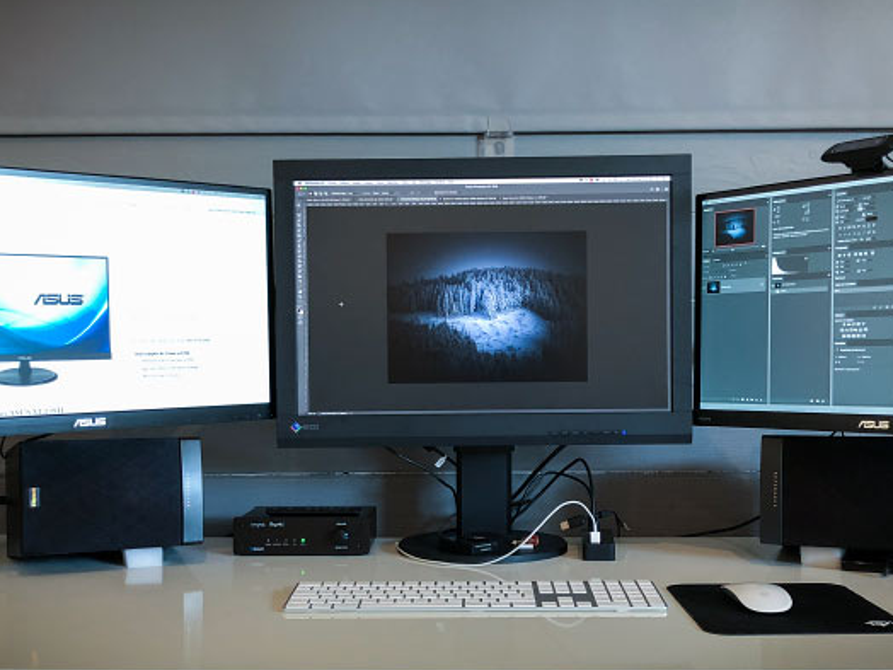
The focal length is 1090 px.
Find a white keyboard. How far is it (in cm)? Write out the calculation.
Location: (481, 599)
Edge pixels: (290, 599), (662, 599)
Apparent span = 662 - 290 = 372 px
True span ~ 40.6 cm
Distance = focal length * true span / apparent span = 1090 * 40.6 / 372 = 119.0 cm
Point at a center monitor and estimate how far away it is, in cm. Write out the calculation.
Location: (484, 316)
Edge pixels: (276, 323), (685, 309)
Apparent span = sqrt((685 - 276)**2 + (323 - 309)**2) = 409 px
True span ~ 55.1 cm
Distance = focal length * true span / apparent span = 1090 * 55.1 / 409 = 146.8 cm
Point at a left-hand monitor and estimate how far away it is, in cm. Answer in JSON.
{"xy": [48, 302], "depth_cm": 137.3}
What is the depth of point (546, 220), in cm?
147.9
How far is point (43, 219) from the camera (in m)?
1.374
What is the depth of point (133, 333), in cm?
141.9
